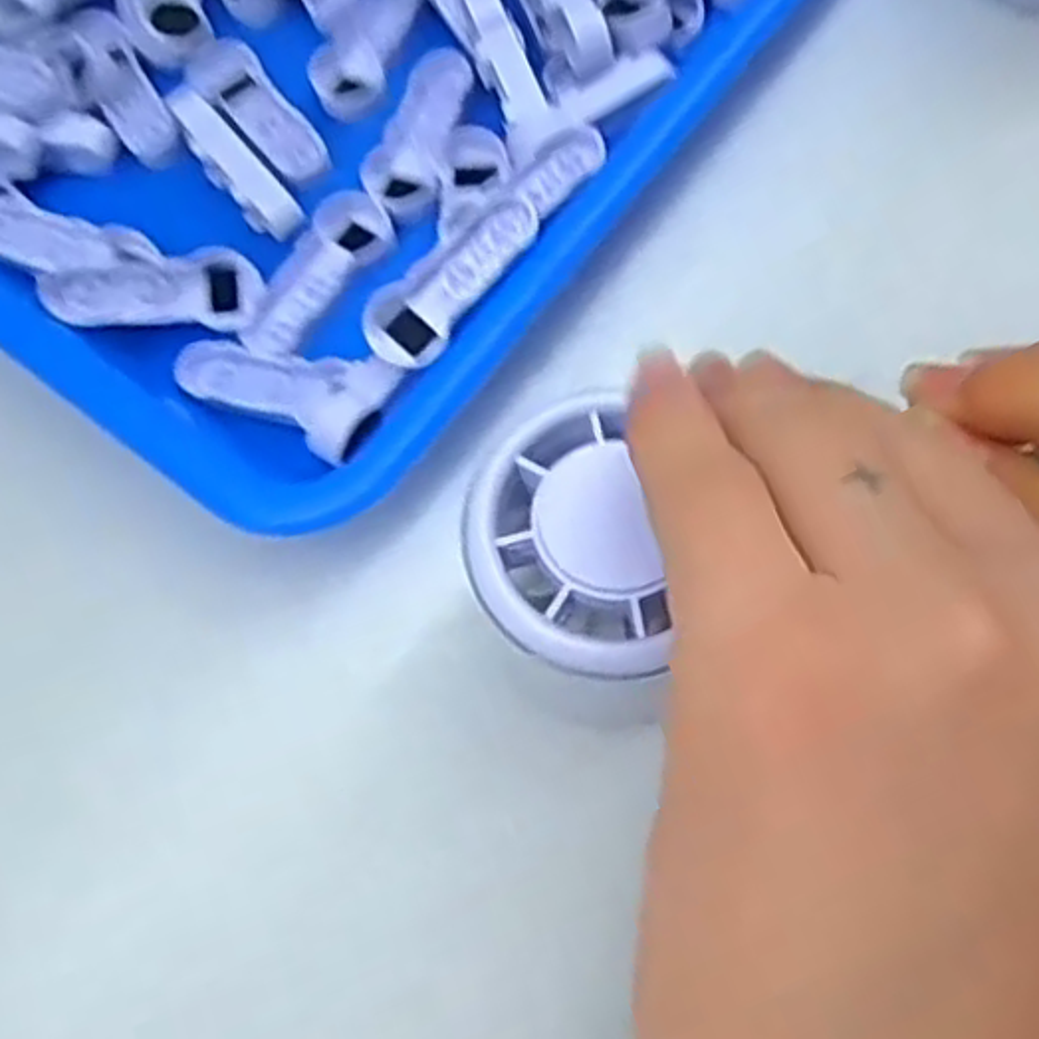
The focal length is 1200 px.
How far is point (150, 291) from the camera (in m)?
0.296
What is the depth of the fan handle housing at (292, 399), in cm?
29.5
